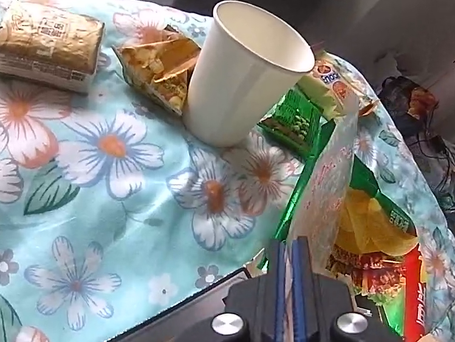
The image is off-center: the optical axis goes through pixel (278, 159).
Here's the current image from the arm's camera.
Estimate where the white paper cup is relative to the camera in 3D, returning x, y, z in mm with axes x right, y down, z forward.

(-17, -58, 205)

